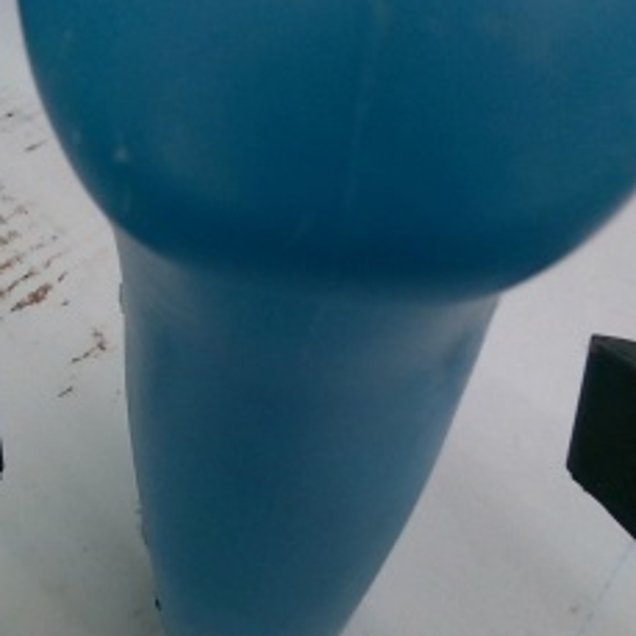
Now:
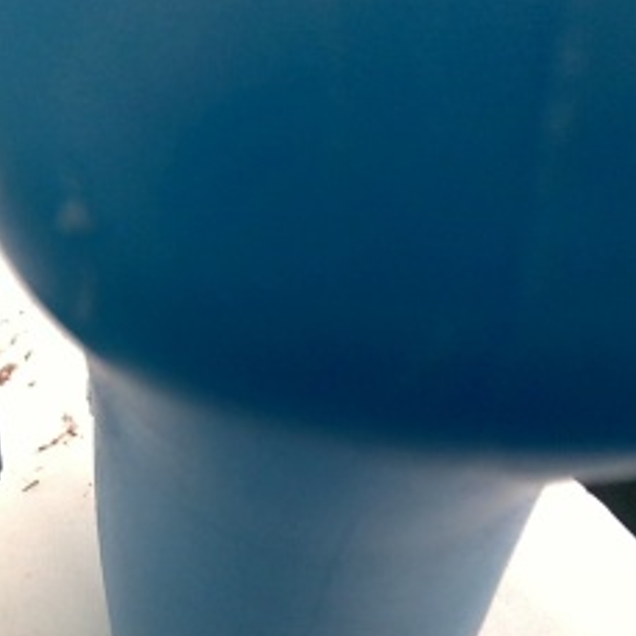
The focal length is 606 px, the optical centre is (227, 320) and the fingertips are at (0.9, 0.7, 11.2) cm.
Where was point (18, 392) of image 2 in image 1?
[52, 311]
